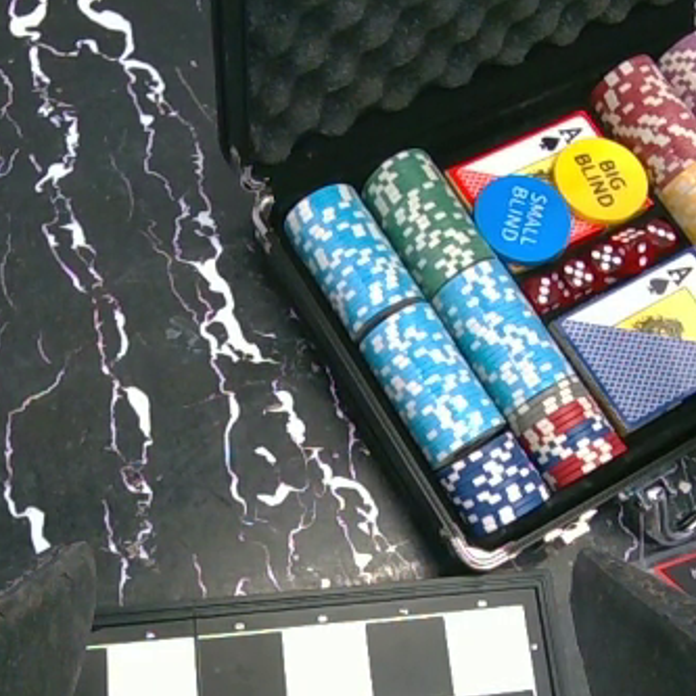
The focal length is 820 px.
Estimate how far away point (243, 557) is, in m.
0.378
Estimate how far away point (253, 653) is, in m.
0.345
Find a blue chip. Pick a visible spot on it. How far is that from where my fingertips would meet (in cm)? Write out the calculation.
Where the fingertips would meet: at (331, 568), depth ≈ 14.9 cm
Blue chip: at (521, 216), depth ≈ 40.8 cm
Ahead = object depth − fingertip depth = 40.8 − 14.9 = 25.9 cm
Right of the fingertips ≈ 9.2 cm
Down from the fingertips ≈ -14.4 cm
Distance = √(ahead² + right² + down²) = √(25.9² + 9.2² + (-14.4)²) = 31.0 cm
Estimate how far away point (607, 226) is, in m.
0.417
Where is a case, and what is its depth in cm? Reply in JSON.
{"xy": [350, 63], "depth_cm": 36.3}
